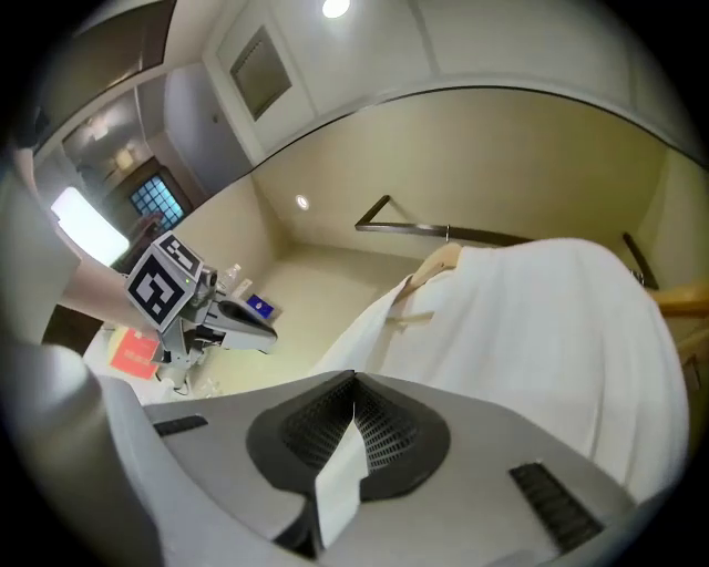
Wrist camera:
**between pixel (461, 233) and pixel (212, 209) which is further from camera
Reply in plain English.**
In terms of distance to the camera, between pixel (461, 233) and pixel (212, 209) the larger belongs to pixel (212, 209).

**What's the camera's distance to pixel (441, 152)? Reply in plain English.**
Pixel (441, 152) is at a depth of 33.9 centimeters.

**Could you estimate how far pixel (465, 203) is from the camera? Reply in plain English.**
Seen from the camera, pixel (465, 203) lies at a depth of 40.6 centimeters.

**Measure pixel (461, 233) to pixel (276, 186), straight line. Reply in plain English.**
The distance of pixel (461, 233) from pixel (276, 186) is about 94.0 centimeters.

**What's the z-distance of pixel (319, 271) from the camera? Reply in plain English.**
From the viewpoint of this photo, pixel (319, 271) is 84.4 centimeters away.

**Please report the distance between the lens and pixel (270, 351). Reply in plain English.**
Pixel (270, 351) sits 61.4 centimeters from the camera.

**From the camera, how far is pixel (276, 186)? Reply in plain English.**
The distance from the camera to pixel (276, 186) comes out to 80.3 centimeters.

